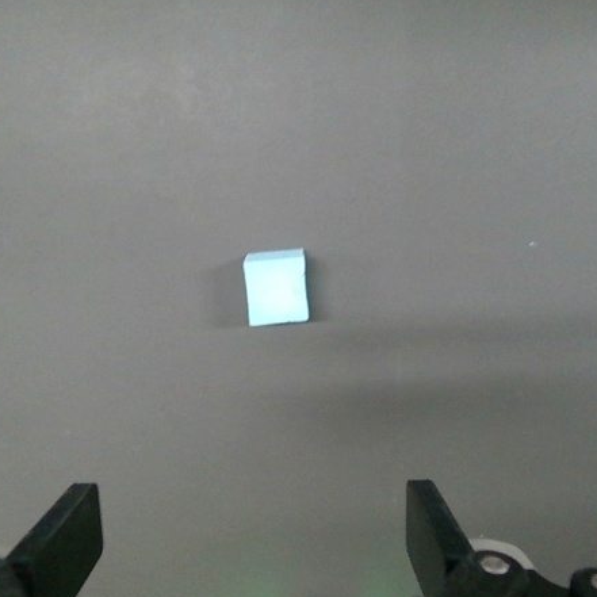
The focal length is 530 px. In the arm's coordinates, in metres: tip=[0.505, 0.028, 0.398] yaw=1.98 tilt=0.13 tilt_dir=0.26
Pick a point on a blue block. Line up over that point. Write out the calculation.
Blue block: pixel (274, 271)
Going straight down, the gripper lands at: (284, 305)
Gap right in the picture ≈ -0.009 m
Gap up in the picture ≈ 0.033 m
Picture right, in the arm's axes = (cos(yaw), sin(yaw)) = (cos(1.98), sin(1.98)) = (-0.398, 0.917)
Picture up, in the arm's axes = (-sin(yaw), cos(yaw)) = (-0.917, -0.398)
Move = gap right × picture right + gap up × picture up = -0.009 × (-0.398, 0.917) + 0.033 × (-0.917, -0.398) = (-0.027, -0.021) m
Goal = tip + move = (0.505, 0.028) + (-0.027, -0.021) = (0.478, 0.007) m
Length of the move = √((-0.027)² + (-0.021)²) = 0.034 m
Lined up before moving (within 0.02 m)? 0.034 ≥ 0.02, so no
